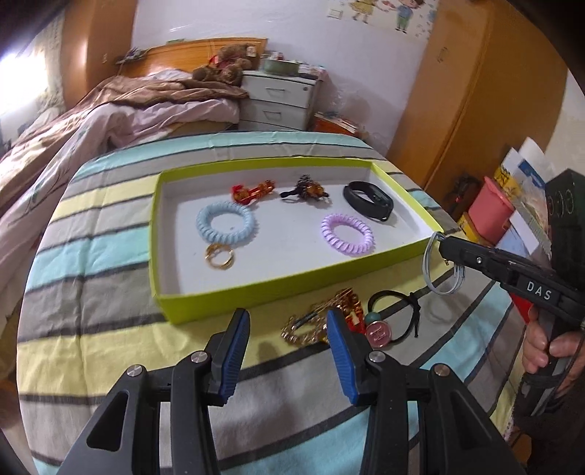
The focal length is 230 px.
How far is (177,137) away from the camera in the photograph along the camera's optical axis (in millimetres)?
310

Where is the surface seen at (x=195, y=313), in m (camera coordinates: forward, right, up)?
(0.130, -0.060, -0.036)

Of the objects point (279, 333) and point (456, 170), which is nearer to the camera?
point (279, 333)

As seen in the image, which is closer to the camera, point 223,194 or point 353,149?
point 223,194

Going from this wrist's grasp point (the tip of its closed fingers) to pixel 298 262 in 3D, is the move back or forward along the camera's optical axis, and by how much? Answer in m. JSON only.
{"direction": "forward", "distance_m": 0.055}

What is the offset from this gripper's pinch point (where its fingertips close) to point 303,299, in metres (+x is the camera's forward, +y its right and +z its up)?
(0.034, 0.010, 0.002)

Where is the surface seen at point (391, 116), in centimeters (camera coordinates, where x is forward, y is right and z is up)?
(127.5, 73.0, 100.4)

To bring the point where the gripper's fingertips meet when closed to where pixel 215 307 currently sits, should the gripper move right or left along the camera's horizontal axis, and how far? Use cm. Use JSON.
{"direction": "left", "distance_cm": 4.7}

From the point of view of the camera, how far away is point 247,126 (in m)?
1.129

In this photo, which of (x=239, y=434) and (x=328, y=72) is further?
(x=328, y=72)

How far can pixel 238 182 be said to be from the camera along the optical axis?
0.238 meters

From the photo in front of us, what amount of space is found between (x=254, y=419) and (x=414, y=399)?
0.293 feet

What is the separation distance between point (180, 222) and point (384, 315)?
0.199 m

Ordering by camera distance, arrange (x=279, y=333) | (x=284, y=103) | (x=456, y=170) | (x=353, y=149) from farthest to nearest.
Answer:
(x=284, y=103) → (x=456, y=170) → (x=353, y=149) → (x=279, y=333)

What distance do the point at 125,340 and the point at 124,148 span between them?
33.0cm

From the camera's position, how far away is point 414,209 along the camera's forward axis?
246 millimetres

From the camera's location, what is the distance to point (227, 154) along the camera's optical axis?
0.296 metres

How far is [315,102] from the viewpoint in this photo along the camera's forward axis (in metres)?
1.248

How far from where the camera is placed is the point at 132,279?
0.144 meters

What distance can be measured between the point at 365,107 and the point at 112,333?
68.10 inches

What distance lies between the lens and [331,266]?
148 millimetres

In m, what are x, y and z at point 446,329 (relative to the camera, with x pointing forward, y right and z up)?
(0.167, 0.148, -0.069)

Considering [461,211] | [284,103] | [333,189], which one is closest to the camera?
[333,189]

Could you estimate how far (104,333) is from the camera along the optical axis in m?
0.110

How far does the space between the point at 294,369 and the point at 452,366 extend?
14.1 cm

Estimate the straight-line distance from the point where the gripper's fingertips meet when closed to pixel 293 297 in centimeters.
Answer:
3.4

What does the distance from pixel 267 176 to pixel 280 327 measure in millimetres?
174
